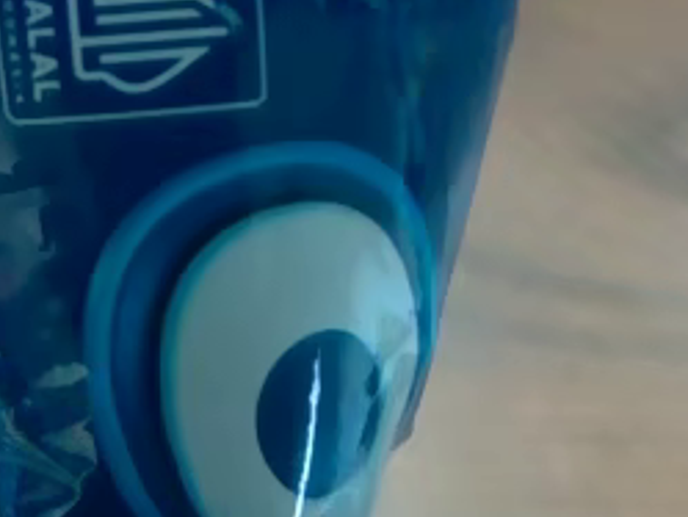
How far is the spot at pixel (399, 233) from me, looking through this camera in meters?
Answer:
0.062 m
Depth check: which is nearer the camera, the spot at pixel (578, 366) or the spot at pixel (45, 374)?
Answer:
the spot at pixel (45, 374)
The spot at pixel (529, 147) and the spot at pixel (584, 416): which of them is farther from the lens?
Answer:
the spot at pixel (584, 416)
